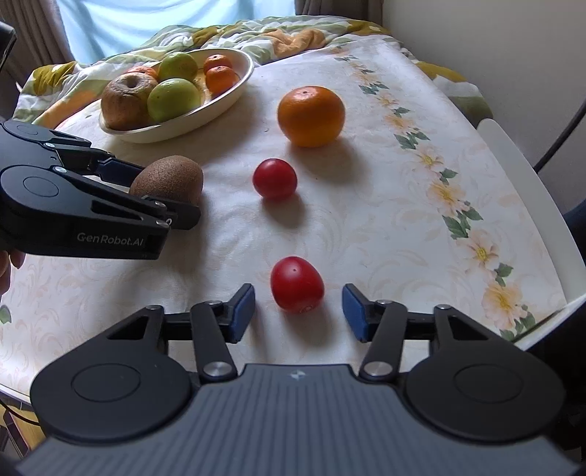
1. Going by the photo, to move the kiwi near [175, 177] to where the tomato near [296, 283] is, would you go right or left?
right
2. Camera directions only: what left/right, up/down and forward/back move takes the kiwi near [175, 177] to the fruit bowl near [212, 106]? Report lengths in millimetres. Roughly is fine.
right: 5, up: 78, forward: 57
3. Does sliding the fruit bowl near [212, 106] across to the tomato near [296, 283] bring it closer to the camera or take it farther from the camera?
closer
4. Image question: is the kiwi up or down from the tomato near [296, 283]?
up
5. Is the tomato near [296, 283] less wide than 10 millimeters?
no
